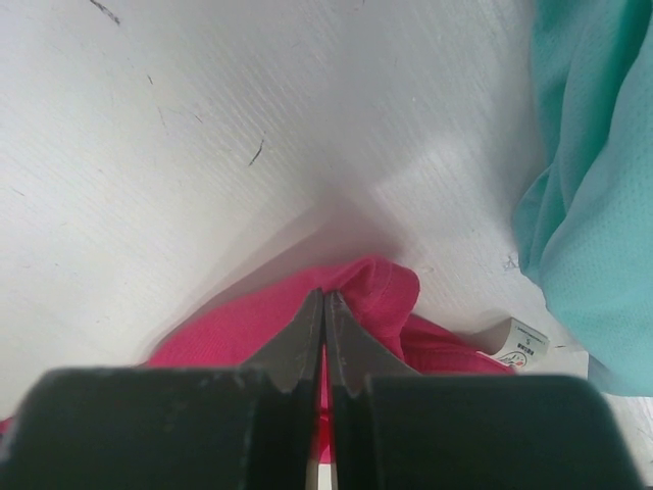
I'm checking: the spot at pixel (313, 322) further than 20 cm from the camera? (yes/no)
No
